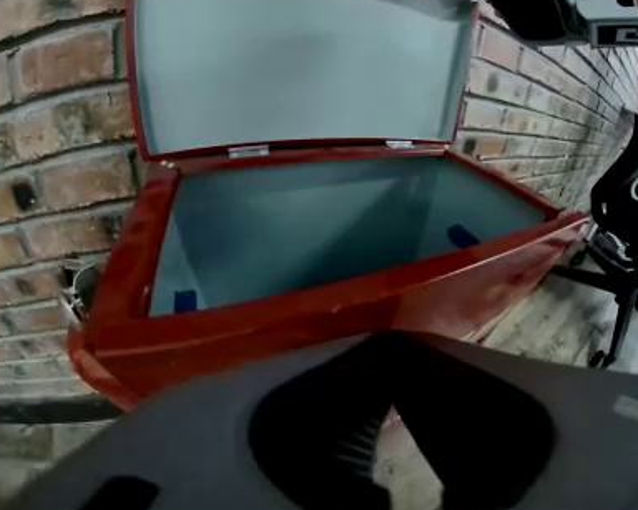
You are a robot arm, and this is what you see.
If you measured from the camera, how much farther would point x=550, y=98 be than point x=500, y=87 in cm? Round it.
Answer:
5 centimetres.
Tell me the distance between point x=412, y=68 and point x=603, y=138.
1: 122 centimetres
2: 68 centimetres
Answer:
1
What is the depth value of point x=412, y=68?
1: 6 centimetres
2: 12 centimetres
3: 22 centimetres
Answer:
3
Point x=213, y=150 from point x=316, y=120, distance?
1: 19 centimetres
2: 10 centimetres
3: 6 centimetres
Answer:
2
